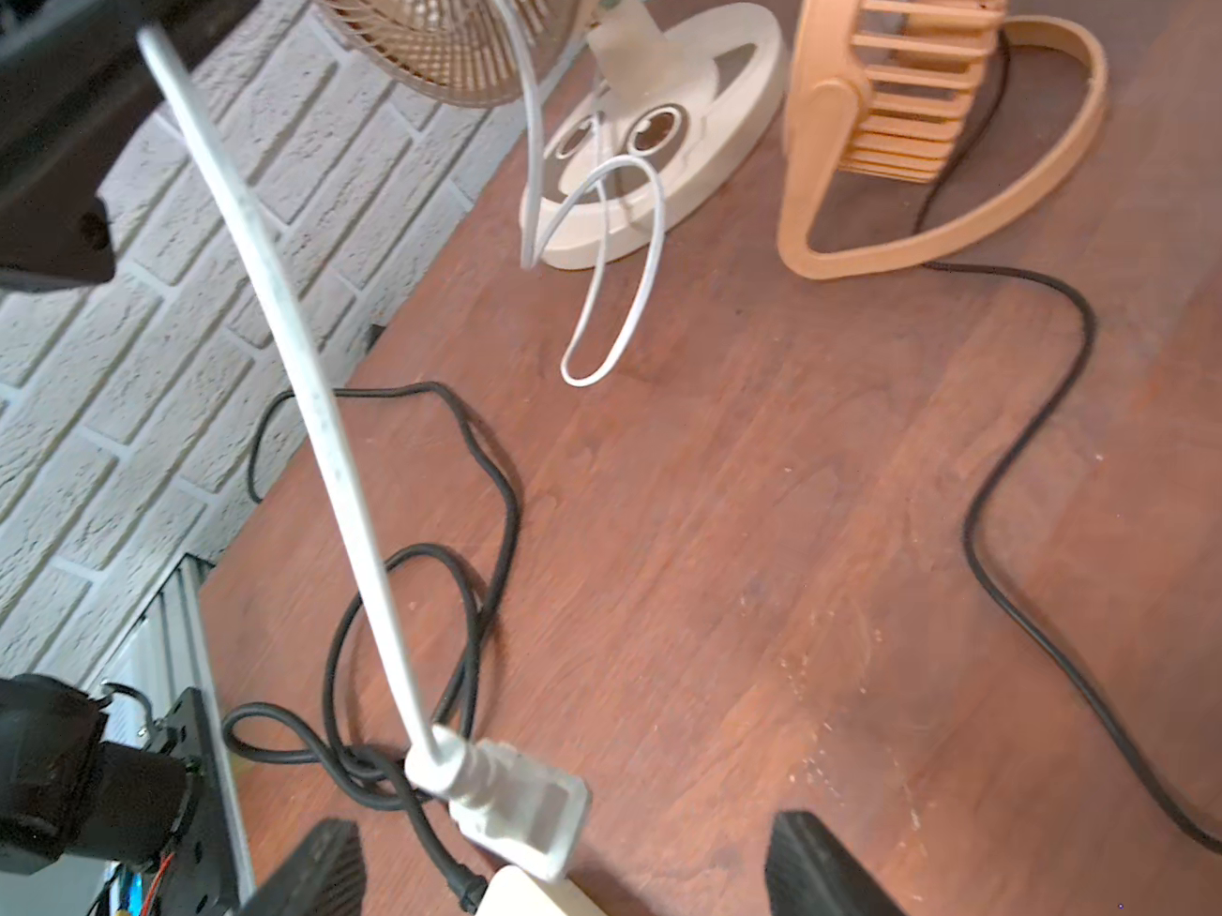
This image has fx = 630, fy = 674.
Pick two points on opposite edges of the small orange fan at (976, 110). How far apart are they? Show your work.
Actual size ≈ 12.3 cm
Opposite edges: (787, 110), (1102, 110)
Size in the image = 1102 - 787 = 315 px
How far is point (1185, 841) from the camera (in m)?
0.151
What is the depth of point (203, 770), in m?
0.432
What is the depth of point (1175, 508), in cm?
18.0
